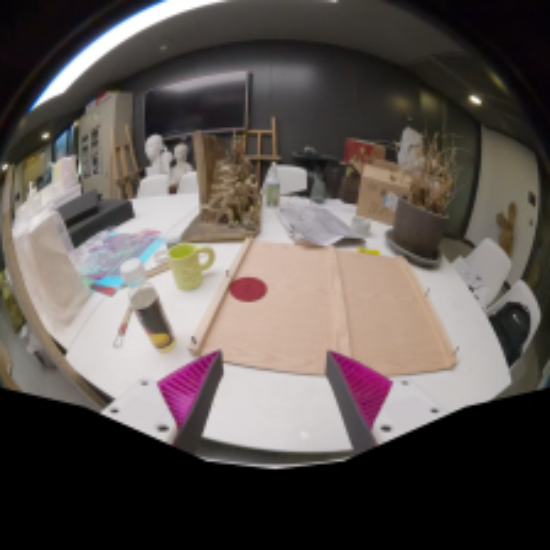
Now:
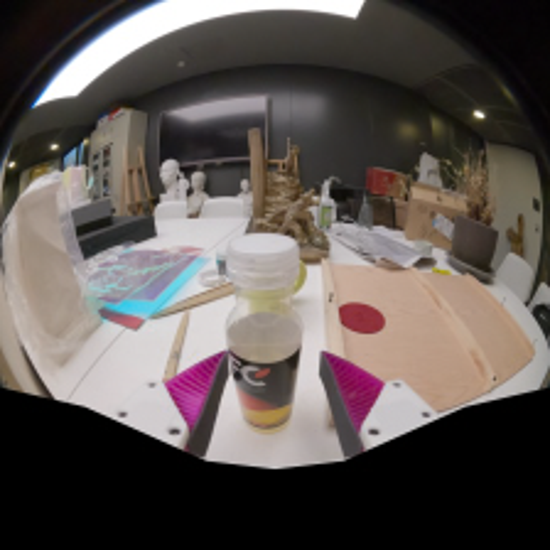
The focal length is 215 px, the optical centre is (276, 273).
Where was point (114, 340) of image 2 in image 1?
[98, 304]
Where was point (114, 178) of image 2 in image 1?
[102, 156]
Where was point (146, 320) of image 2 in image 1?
[118, 289]
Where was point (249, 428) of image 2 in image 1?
[154, 349]
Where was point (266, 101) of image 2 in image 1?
[247, 76]
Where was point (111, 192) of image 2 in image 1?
[101, 170]
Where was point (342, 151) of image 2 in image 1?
[322, 121]
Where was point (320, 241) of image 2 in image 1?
[247, 223]
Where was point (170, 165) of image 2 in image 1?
[154, 141]
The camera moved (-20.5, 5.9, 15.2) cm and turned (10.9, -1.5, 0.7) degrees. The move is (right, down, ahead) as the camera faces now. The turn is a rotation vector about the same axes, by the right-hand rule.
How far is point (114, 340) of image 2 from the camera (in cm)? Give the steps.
In image 1: (98, 304)
Lens distortion: too large to triangulate
Depth by eye ≈ 27.0 cm
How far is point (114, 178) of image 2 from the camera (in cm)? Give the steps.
In image 1: (102, 156)
Lens distortion: too large to triangulate
Depth by eye ≈ 204.5 cm
